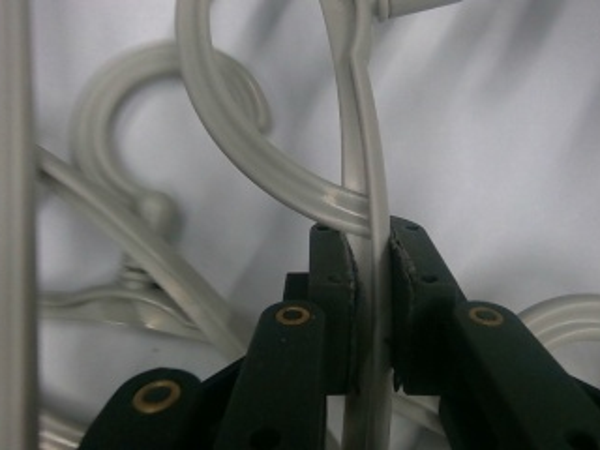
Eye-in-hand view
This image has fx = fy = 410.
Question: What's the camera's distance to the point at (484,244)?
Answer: I'd estimate 13.2cm.

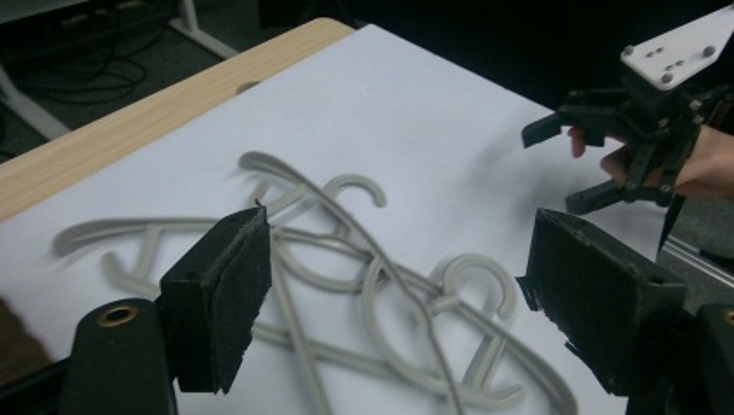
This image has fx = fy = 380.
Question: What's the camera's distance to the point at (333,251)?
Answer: I'd estimate 35.3cm.

